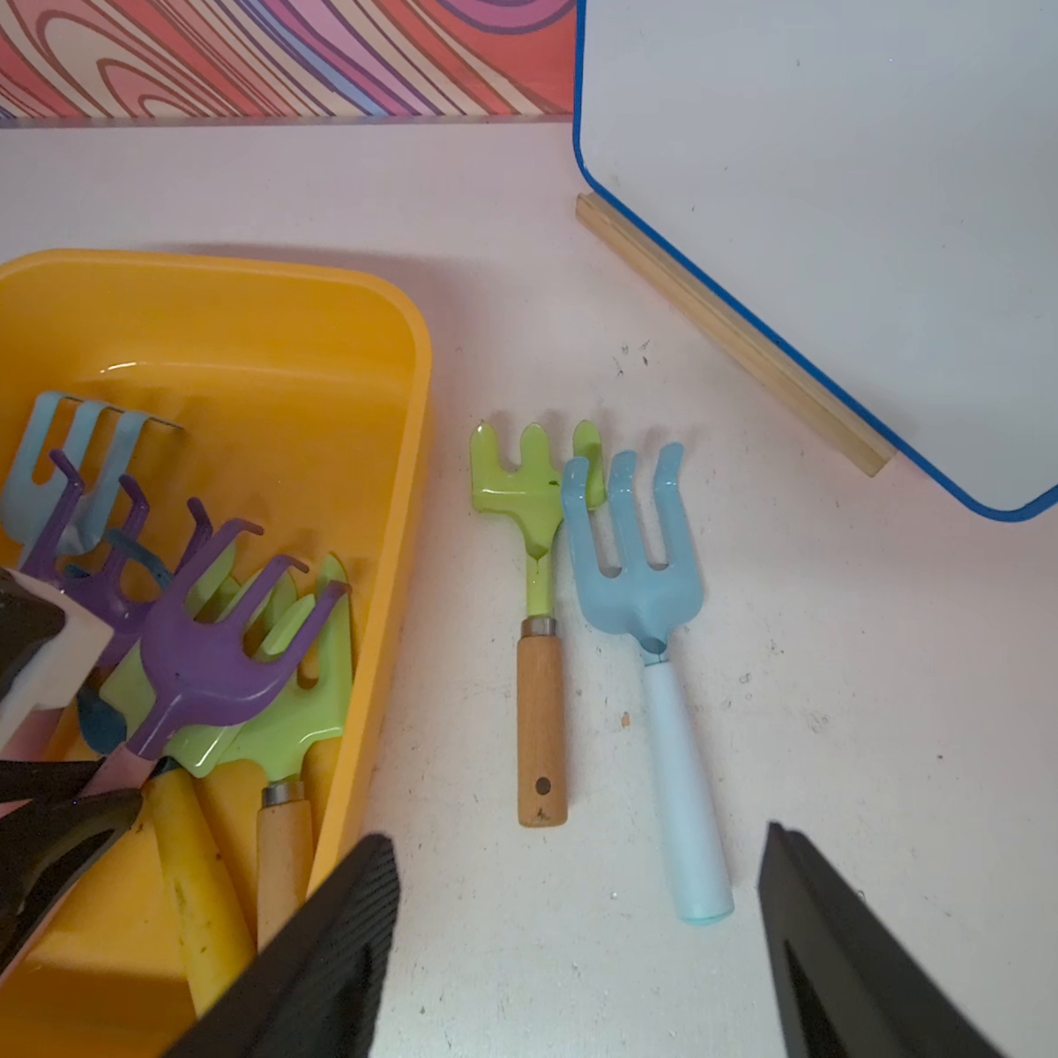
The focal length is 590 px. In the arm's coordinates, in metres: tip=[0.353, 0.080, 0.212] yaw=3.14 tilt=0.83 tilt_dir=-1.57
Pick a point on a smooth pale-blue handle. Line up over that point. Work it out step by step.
Smooth pale-blue handle: at (696, 865)
Where the gripper would land: (594, 804)
Gap right in the image ≈ 0.044 m
Gap up in the image ≈ -0.021 m
Image right, in the arm's axes = (cos(yaw), sin(yaw)) = (cos(3.14), sin(3.14)) = (-1.000, 0.002)
Image up, in the arm's axes = (-sin(yaw), cos(yaw)) = (-0.002, -1.000)
Move = gap right × image right + gap up × image up = 0.044 × (-1.000, 0.002) + (-0.021) × (-0.002, -1.000) = (-0.044, 0.021) m
New position = tip + move = (0.353, 0.080) + (-0.044, 0.021) = (0.309, 0.101) m
Length of the move = √((-0.044)² + 0.021²) = 0.049 m
Lined up already (within 0.02 m)? 0.049 ≥ 0.02, so no
